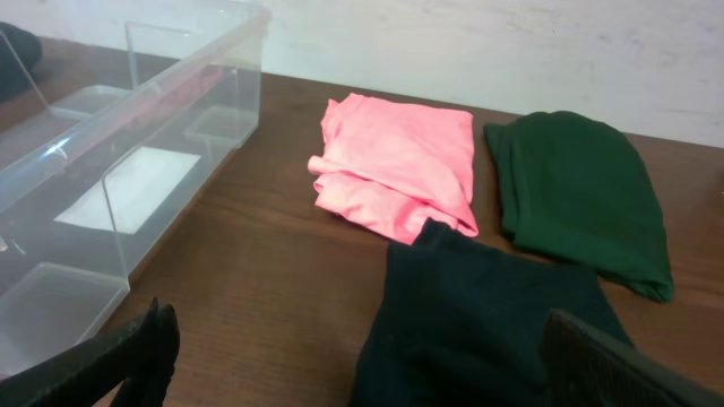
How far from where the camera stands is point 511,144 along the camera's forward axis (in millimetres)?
421

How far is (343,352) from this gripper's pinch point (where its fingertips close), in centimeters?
16.7

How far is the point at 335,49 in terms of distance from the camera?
57.3 cm

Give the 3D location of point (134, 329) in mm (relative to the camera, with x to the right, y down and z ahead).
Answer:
(-48, 27, 78)

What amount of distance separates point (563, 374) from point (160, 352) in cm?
9.6

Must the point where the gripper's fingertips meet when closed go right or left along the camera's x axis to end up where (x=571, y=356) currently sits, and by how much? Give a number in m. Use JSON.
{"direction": "right", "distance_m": 0.049}

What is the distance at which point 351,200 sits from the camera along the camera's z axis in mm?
323

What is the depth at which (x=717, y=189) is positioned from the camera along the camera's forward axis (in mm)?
470

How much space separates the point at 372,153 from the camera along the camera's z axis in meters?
0.403

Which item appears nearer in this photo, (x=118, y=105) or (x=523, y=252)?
(x=118, y=105)

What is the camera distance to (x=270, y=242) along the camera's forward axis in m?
0.317

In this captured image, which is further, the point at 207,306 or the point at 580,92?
the point at 580,92

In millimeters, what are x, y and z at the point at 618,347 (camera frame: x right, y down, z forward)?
(51, 29, 72)

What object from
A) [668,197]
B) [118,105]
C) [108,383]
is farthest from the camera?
[668,197]

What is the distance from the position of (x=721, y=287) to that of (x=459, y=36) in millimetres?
422

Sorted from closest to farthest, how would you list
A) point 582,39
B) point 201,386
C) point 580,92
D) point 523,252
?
point 201,386
point 523,252
point 582,39
point 580,92

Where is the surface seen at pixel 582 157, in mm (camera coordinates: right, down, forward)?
(243, -48, 397)

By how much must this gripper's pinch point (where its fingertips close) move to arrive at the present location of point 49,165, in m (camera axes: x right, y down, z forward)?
(-0.141, -0.051, 0.071)

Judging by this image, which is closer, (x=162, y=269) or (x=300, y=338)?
(x=300, y=338)

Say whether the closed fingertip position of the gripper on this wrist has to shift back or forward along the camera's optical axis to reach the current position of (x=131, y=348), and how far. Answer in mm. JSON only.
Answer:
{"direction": "back", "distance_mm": 18}

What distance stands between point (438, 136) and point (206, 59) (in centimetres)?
27.5

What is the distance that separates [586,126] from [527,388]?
13.83 inches

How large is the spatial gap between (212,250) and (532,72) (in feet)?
1.696

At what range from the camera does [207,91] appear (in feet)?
0.967

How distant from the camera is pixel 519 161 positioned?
15.42 inches

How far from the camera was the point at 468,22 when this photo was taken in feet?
1.720

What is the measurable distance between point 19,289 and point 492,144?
45.5 cm
